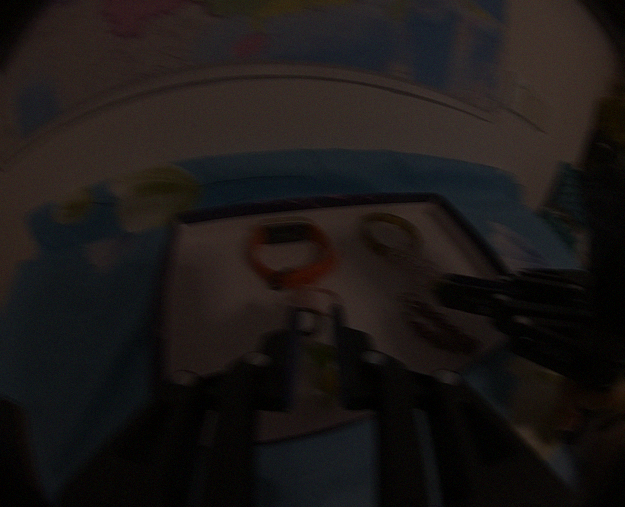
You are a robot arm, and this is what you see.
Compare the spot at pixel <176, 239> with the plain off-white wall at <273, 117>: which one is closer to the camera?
The spot at pixel <176, 239>
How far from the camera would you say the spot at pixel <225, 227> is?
8 inches
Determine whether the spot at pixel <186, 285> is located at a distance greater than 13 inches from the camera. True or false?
False
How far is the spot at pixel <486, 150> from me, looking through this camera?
14 inches
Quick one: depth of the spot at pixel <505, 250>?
10 inches
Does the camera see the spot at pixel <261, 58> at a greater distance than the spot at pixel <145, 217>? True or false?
False
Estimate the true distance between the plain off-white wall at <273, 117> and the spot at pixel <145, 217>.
8 inches
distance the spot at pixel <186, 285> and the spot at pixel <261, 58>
9 inches
